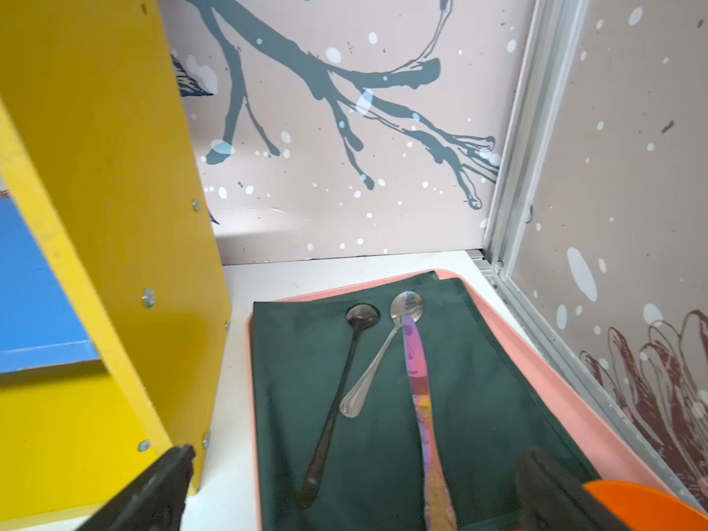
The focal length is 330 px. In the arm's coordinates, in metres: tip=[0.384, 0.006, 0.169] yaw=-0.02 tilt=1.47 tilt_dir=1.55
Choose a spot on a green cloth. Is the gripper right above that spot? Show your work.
Green cloth: at (362, 528)
Where the gripper would land: below the image
Error right in the image ≈ 0.012 m
Error up in the image ≈ 0.046 m
Image right, in the arm's axes = (cos(yaw), sin(yaw)) = (cos(-0.02), sin(-0.02)) = (1.000, -0.020)
Image up, in the arm's axes = (-sin(yaw), cos(yaw)) = (0.020, 1.000)
Move = error right * image right + error up * image up = 0.012 * (1.000, -0.020) + 0.046 * (0.020, 1.000) = (0.013, 0.046) m
Goal = tip + move = (0.384, 0.006) + (0.013, 0.046) = (0.397, 0.052) m
Distance to move = sqrt(0.013^2 + 0.046^2) = 0.048 m
Lined up (within 0.02 m)? 0.048 >= 0.02, so no
